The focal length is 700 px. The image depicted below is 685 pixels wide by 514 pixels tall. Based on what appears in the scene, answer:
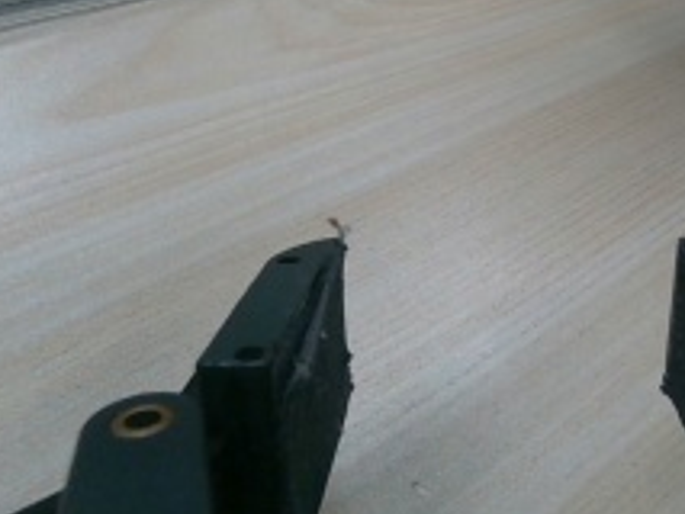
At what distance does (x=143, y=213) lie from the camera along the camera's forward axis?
15.6cm

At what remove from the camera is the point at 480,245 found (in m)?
0.159

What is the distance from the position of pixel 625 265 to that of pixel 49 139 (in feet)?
0.441

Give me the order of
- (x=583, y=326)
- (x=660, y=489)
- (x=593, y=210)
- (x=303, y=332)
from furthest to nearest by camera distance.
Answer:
1. (x=593, y=210)
2. (x=583, y=326)
3. (x=660, y=489)
4. (x=303, y=332)

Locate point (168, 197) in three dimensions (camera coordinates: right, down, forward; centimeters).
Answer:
(-3.7, -1.3, 15.9)

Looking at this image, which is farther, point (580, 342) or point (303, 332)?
point (580, 342)

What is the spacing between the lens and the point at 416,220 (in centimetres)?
16.1

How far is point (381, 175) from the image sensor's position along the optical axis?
169 millimetres

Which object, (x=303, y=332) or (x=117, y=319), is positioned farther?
(x=117, y=319)

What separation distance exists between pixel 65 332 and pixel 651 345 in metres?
0.119

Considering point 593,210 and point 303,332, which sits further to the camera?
point 593,210

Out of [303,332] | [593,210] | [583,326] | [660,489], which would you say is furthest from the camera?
[593,210]

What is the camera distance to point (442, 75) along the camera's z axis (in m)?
0.192

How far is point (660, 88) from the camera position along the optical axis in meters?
0.200

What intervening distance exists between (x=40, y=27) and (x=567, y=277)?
0.145m

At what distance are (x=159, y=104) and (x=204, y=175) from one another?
25mm

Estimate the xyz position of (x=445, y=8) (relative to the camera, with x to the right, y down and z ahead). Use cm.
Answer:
(3.2, -7.7, 21.1)

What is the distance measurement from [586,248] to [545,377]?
0.124 feet

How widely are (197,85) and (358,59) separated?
0.143ft

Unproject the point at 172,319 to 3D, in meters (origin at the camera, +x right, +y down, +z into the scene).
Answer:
(-0.032, 0.012, 0.141)

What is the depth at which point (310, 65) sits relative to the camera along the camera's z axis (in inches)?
7.44

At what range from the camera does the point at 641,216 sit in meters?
0.169

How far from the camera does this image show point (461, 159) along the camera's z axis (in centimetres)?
17.4
